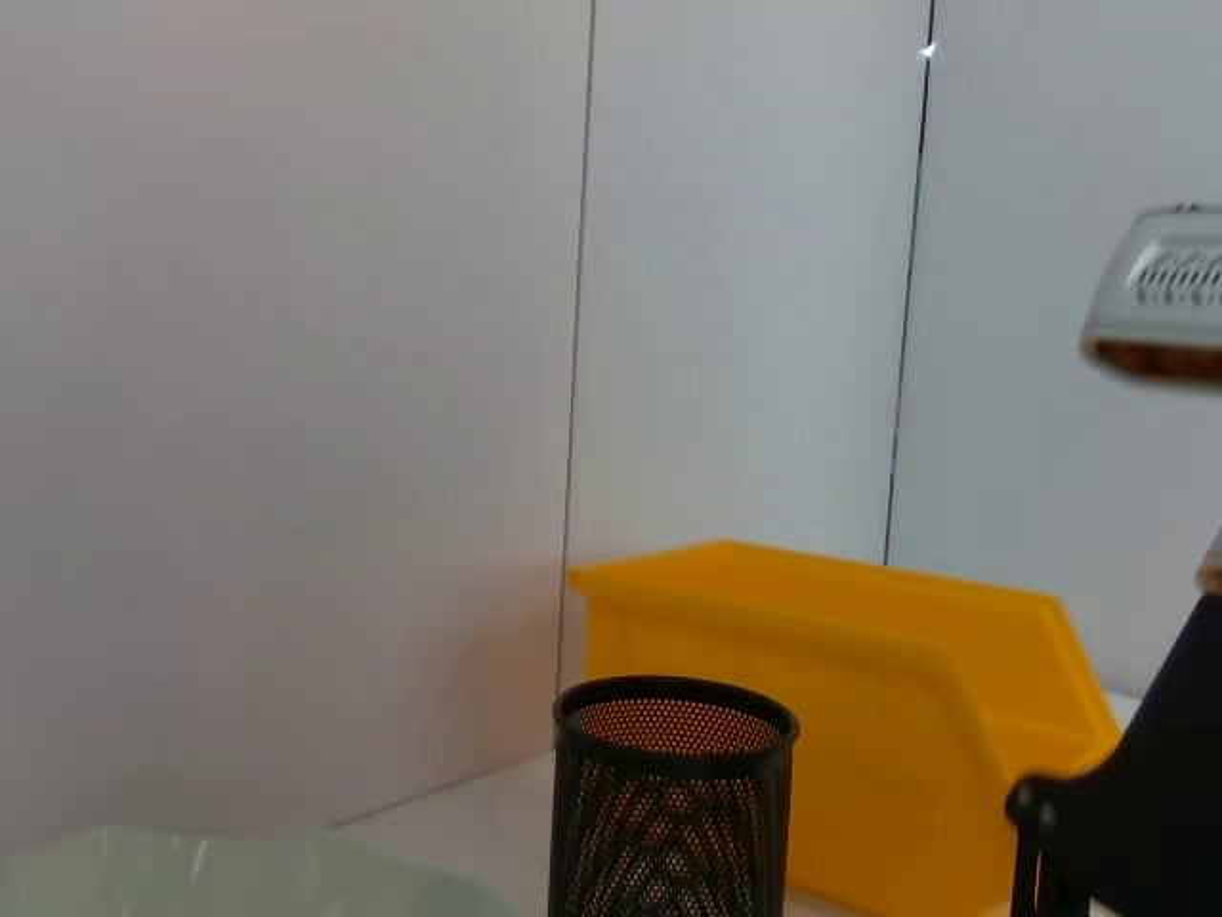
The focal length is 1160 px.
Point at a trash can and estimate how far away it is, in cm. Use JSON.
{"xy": [673, 765], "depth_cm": 34.6}
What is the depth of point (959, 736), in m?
0.425
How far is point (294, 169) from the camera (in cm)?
45.0
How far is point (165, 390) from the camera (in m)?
0.419
